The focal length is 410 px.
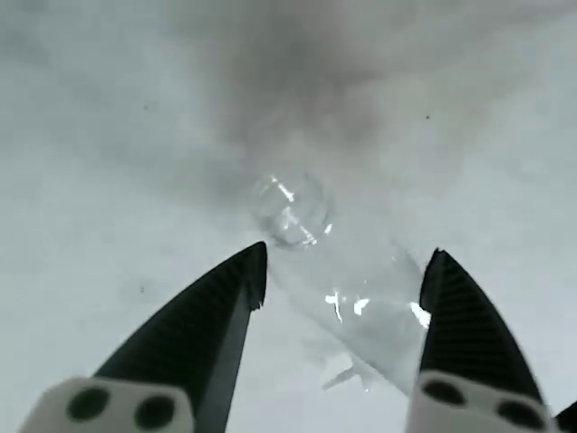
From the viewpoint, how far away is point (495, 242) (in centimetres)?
20.8

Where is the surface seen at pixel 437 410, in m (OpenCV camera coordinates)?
(0.026, 0.034, 0.072)

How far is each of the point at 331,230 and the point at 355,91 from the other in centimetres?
6.3

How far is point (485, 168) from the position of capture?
0.576 feet

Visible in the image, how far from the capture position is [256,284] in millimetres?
130

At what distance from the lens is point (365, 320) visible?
225 mm

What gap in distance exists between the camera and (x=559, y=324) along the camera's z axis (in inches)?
11.26

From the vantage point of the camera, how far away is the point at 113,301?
17.0cm

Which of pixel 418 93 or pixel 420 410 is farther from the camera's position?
pixel 418 93

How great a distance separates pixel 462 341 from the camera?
0.09m

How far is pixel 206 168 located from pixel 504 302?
8.02 inches

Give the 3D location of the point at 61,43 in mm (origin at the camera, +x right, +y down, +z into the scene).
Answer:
(-61, -46, 110)

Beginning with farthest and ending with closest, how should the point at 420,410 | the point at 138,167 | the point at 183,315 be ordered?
the point at 138,167, the point at 183,315, the point at 420,410

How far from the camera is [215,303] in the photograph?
0.355 ft

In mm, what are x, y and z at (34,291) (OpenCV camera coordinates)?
(-97, 28, 158)

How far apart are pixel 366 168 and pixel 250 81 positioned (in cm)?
5.8

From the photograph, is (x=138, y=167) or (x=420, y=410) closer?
(x=420, y=410)

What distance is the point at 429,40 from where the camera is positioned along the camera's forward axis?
0.14 metres

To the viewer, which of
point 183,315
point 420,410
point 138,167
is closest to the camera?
point 420,410

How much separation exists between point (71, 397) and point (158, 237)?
0.281ft

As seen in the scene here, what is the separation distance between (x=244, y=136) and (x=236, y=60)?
0.082 ft

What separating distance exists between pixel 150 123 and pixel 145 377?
0.08 meters

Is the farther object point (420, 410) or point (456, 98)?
point (456, 98)
